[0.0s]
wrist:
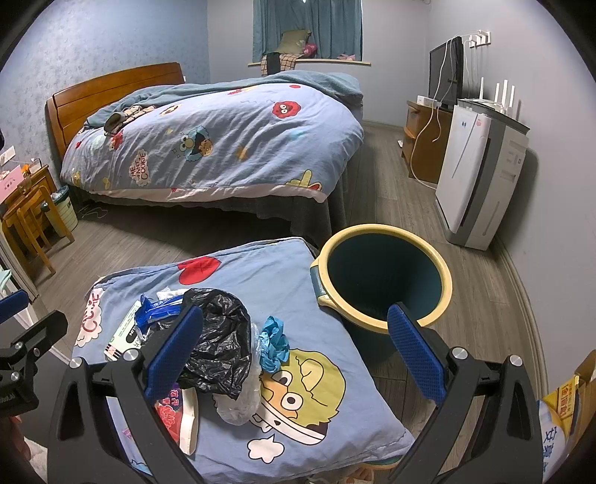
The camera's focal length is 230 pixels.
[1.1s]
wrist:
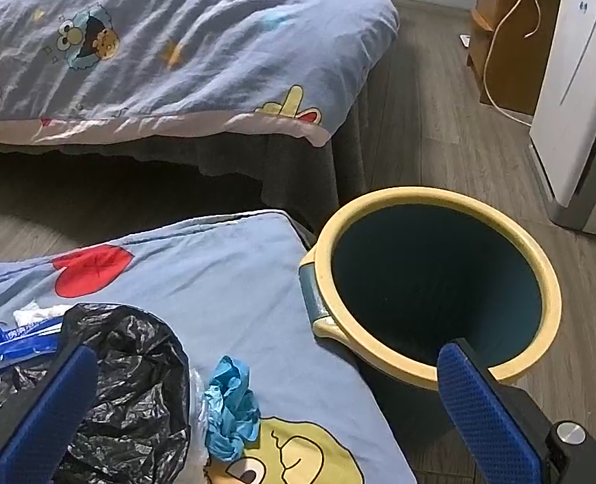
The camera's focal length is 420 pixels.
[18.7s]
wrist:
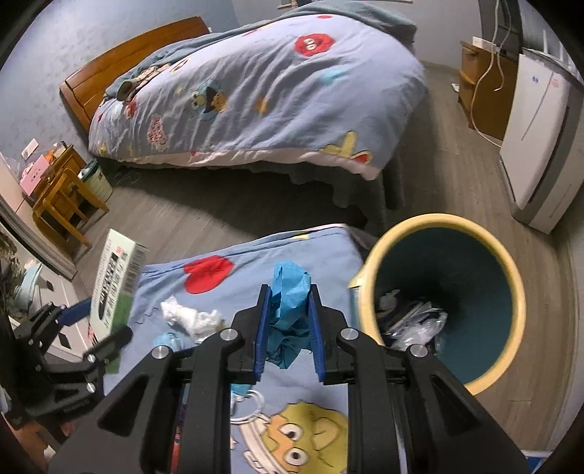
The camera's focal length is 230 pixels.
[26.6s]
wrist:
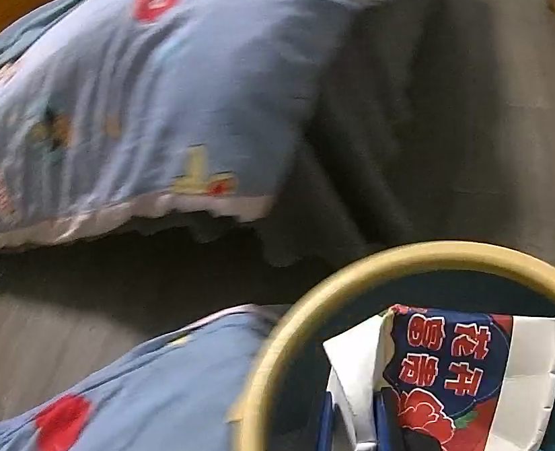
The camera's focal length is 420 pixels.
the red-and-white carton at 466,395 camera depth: 10.7 cm
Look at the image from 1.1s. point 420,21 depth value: 228.2 cm
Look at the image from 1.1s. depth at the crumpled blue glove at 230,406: 29.4 cm
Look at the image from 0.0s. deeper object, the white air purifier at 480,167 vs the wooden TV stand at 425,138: the wooden TV stand
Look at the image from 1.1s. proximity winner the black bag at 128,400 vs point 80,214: the black bag at 128,400
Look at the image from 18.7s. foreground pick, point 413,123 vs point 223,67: point 223,67
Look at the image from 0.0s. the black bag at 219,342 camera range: 24.7 cm
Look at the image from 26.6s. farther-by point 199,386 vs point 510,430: 21.5 cm
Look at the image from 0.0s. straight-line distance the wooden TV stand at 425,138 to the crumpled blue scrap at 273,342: 139.7 cm
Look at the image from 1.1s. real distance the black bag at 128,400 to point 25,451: 19.7 cm
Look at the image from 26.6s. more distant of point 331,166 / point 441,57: point 441,57
